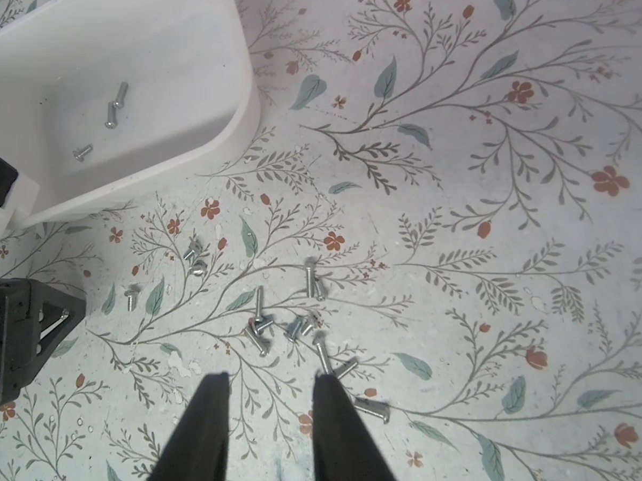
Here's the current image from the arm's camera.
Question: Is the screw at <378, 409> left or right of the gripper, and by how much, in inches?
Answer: right 2.9in

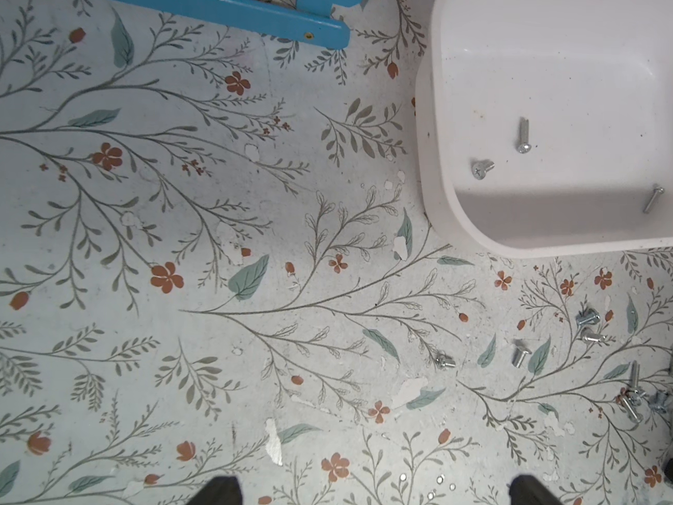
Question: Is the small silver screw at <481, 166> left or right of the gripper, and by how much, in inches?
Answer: right 2.9in

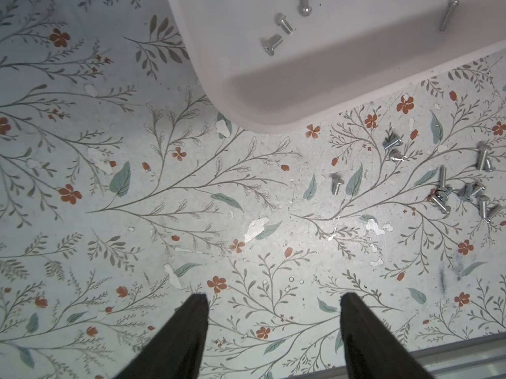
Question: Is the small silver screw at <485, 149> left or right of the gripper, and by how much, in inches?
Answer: right 8.1in

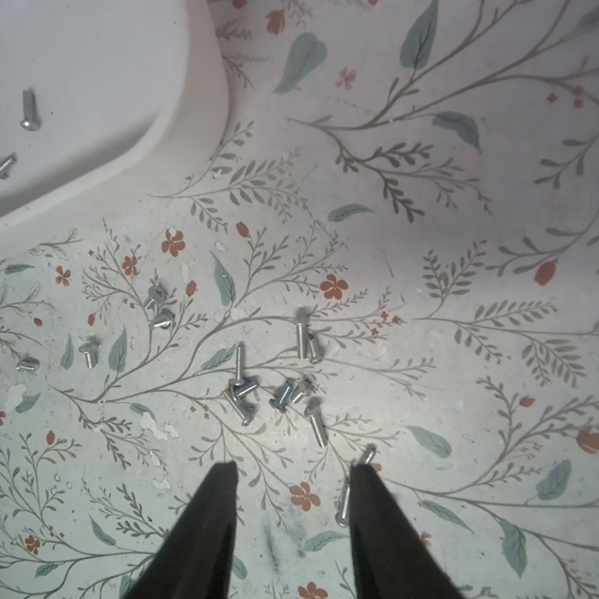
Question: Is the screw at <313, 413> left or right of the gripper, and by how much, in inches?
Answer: right 0.5in

